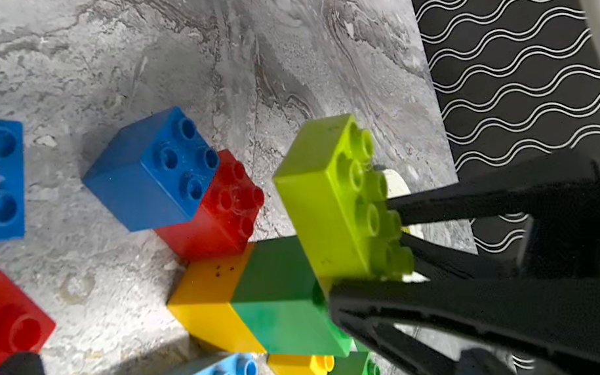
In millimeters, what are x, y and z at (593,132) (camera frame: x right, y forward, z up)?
(408, 661, 77)

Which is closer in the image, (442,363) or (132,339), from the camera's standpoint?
(442,363)

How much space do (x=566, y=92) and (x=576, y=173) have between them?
0.614 m

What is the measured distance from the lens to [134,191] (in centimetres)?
16.6

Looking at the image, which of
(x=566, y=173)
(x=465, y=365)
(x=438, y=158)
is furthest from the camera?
(x=438, y=158)

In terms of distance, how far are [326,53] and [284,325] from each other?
10.75 inches

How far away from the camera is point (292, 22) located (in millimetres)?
350

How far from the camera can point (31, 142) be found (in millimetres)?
157

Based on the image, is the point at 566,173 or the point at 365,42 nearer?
the point at 566,173

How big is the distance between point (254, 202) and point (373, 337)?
76 millimetres

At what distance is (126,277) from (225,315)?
0.045 m

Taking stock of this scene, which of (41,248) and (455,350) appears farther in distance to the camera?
(455,350)

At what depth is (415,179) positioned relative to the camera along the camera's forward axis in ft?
1.775

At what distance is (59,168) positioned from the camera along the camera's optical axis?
165 mm

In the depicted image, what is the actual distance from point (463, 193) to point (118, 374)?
14.6cm

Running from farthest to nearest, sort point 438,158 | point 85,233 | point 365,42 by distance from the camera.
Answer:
point 438,158 > point 365,42 > point 85,233

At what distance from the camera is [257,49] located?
0.987ft

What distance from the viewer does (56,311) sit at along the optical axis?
159 millimetres

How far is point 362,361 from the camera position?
0.295 meters

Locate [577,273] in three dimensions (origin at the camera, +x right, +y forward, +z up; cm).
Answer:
(9.1, 16.1, -2.5)

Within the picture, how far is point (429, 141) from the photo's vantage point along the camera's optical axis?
2.063ft

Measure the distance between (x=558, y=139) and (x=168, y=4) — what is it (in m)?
0.638

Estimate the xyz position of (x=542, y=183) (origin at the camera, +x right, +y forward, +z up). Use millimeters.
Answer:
(77, 151, 3)
